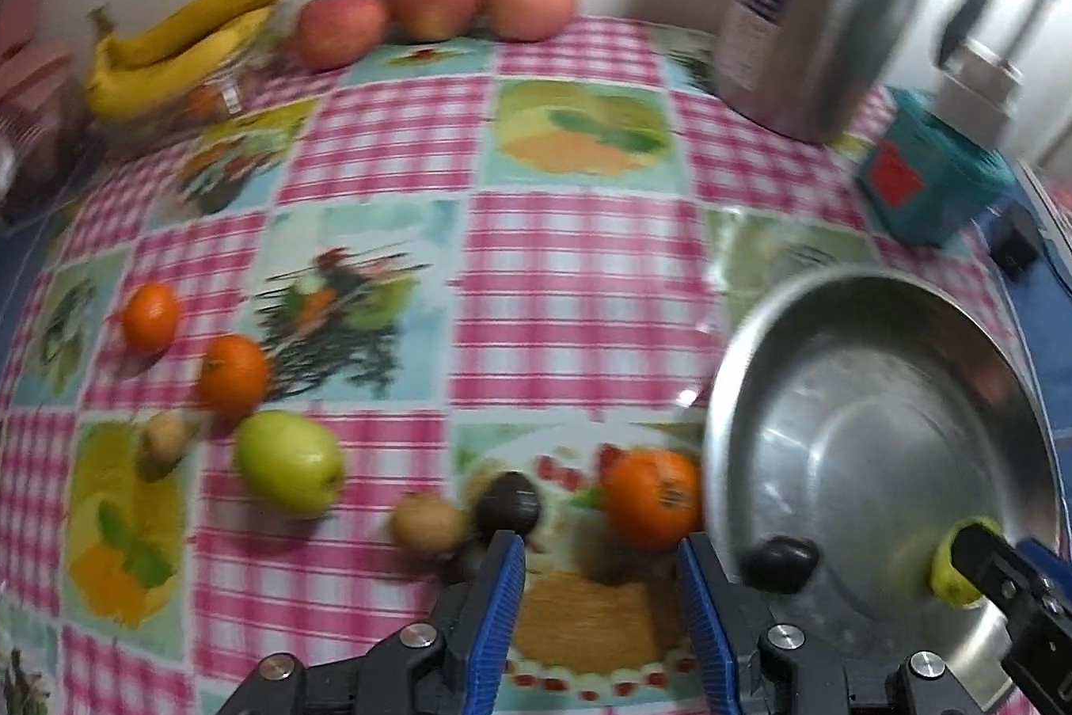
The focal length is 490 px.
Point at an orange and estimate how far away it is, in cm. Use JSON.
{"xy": [651, 496], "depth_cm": 16.3}
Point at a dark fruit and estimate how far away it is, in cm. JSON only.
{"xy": [507, 500], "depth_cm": 16.8}
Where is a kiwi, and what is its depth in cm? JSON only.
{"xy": [428, 526], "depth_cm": 15.9}
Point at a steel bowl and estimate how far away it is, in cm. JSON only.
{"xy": [849, 332], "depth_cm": 22.6}
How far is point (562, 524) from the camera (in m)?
0.186
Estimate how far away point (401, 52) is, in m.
0.287
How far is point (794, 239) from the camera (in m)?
0.252
